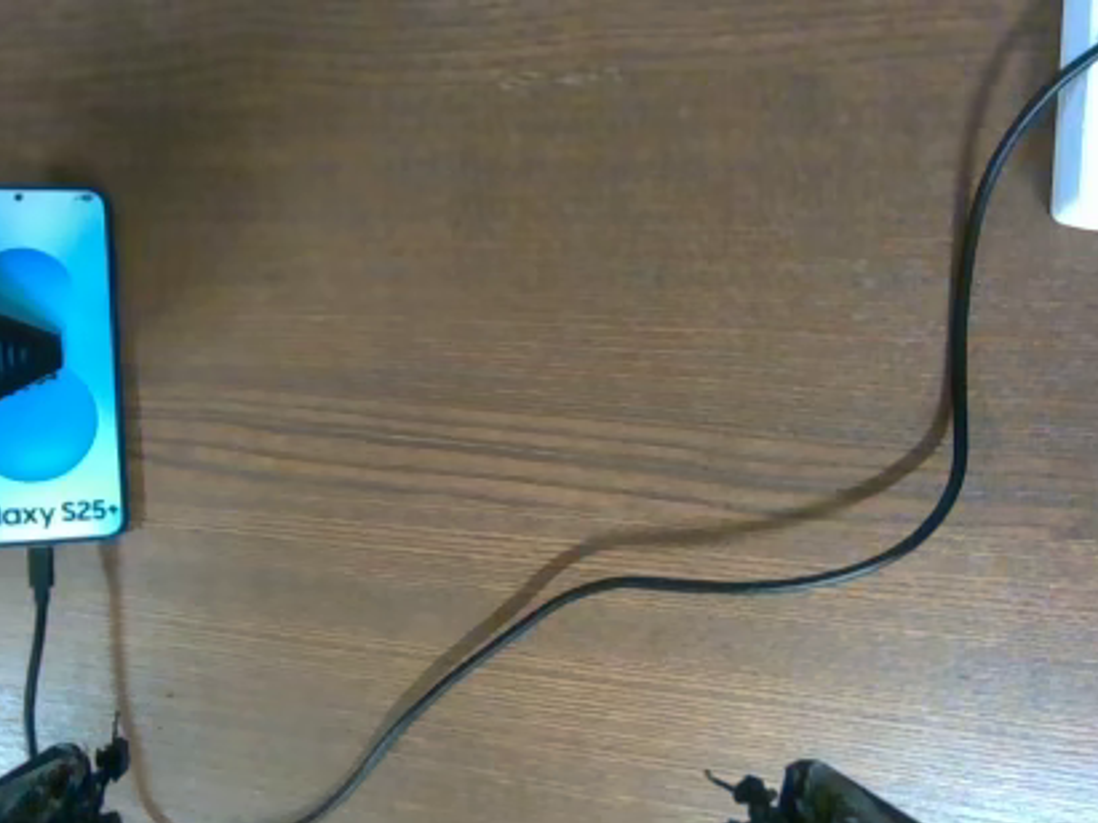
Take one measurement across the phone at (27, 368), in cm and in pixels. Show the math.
Real size ≈ 16.0 cm
Edge pixels: (17, 187), (38, 544)
Apparent size = √((38 - 17)² + (544 - 187)²) = 358 px
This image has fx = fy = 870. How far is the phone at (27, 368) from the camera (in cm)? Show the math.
Distance = focal length · real size / apparent size = 870 · 16.0 / 358 = 38.9 cm
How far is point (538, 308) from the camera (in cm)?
35.5
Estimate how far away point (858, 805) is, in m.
0.078
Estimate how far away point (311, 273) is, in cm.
37.9
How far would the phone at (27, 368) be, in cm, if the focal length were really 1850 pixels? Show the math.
Distance = focal length · real size / apparent size = 1850 · 16.0 / 358 = 82.7 cm
